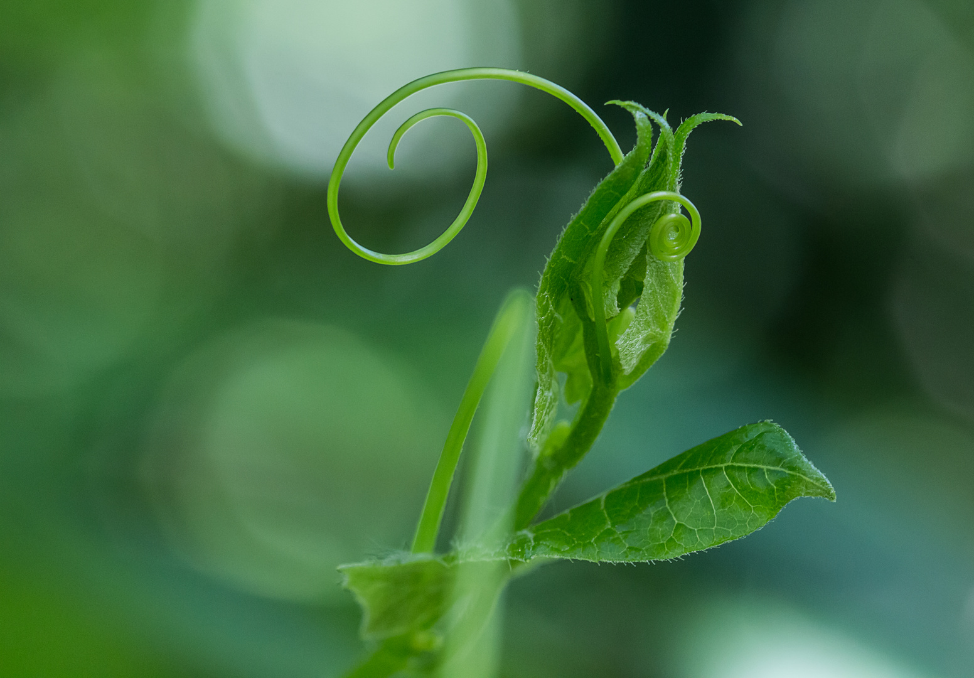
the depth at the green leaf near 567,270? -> 3.2 inches
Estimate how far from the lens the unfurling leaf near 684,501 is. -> 3.2 inches
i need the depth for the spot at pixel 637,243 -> 3.2 inches
